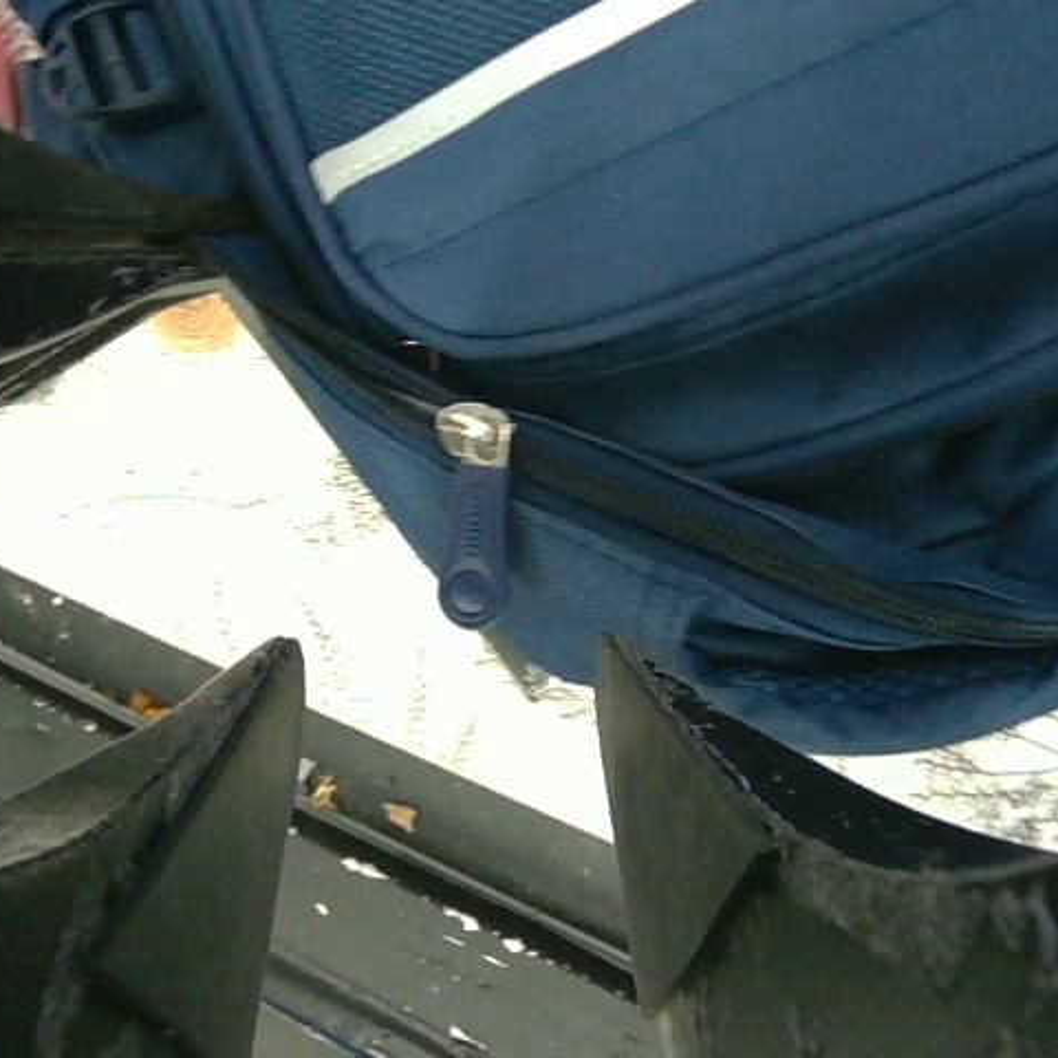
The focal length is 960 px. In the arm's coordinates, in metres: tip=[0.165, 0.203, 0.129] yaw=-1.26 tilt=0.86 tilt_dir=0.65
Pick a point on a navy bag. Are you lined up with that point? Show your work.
Navy bag: pixel (816, 318)
Going straight down, the gripper lands at: (527, 616)
Error right in the image ≈ 0.052 m
Error up in the image ≈ 0.056 m
Image right, in the arm's axes = (cos(yaw), sin(yaw)) = (cos(-1.26), sin(-1.26)) = (0.306, -0.952)
Image up, in the arm's axes = (-sin(yaw), cos(yaw)) = (0.952, 0.306)
Move = error right × image right + error up × image up = 0.052 × (0.306, -0.952) + 0.056 × (0.952, 0.306) = (0.069, -0.032) m
New position = tip + move = (0.165, 0.203) + (0.069, -0.032) = (0.234, 0.171) m
Length of the move = √(0.069² + (-0.032)²) = 0.076 m
Lined up (within 0.02 m)? 0.076 ≥ 0.02, so no
